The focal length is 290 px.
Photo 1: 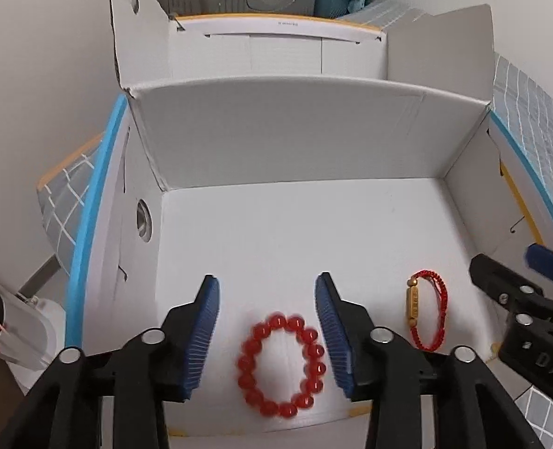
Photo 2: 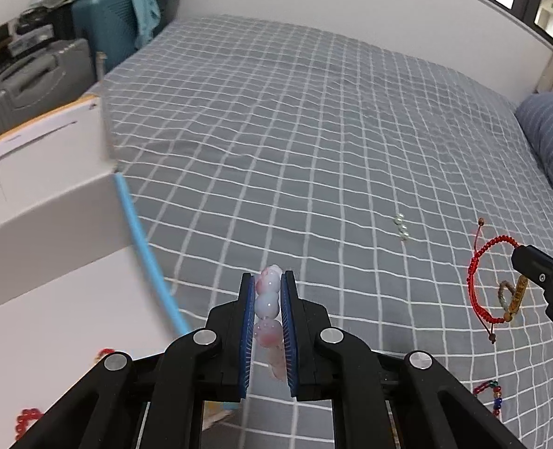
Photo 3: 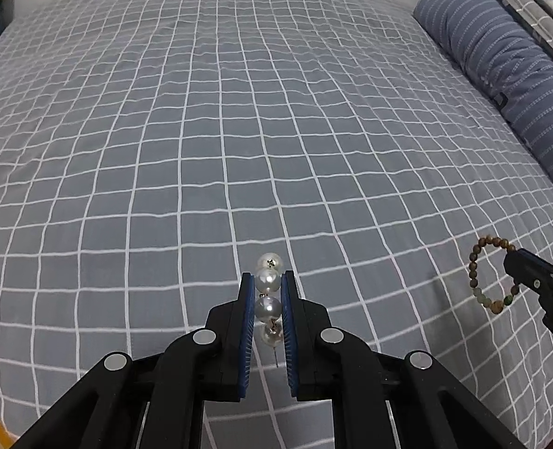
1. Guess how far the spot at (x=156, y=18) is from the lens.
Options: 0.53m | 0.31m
0.53m
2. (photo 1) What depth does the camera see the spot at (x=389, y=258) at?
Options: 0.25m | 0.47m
0.25m
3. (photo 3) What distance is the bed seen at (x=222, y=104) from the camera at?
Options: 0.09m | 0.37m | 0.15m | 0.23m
0.37m
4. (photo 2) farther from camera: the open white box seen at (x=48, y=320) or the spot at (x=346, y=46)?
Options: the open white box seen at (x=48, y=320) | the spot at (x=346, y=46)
the spot at (x=346, y=46)
